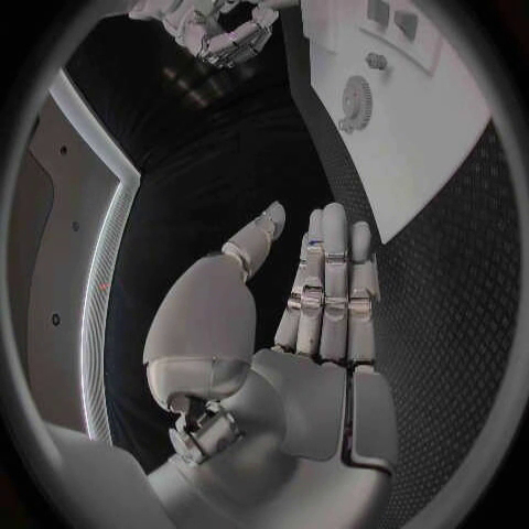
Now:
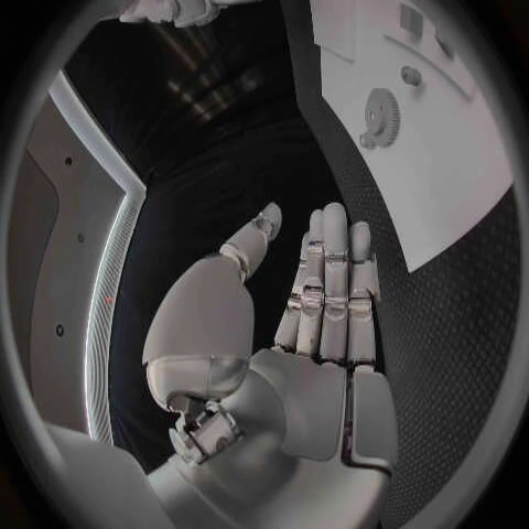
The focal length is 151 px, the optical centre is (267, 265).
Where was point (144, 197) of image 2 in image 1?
[139, 184]
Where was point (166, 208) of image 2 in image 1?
[161, 195]
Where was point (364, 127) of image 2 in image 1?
[342, 112]
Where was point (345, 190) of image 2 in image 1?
[330, 173]
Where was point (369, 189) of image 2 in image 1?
[349, 170]
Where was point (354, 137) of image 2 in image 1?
[335, 122]
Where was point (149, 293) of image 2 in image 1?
[143, 279]
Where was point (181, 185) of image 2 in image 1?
[175, 172]
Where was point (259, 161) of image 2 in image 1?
[253, 149]
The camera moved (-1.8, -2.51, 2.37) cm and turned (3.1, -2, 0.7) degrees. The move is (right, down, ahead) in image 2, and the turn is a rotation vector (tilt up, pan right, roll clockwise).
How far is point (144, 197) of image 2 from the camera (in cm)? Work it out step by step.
In image 1: (139, 184)
Lens distortion: too large to triangulate
Depth by eye ≈ 161.2 cm
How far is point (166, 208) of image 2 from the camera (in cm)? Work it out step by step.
In image 1: (161, 195)
Lens distortion: too large to triangulate
Depth by eye ≈ 130.7 cm
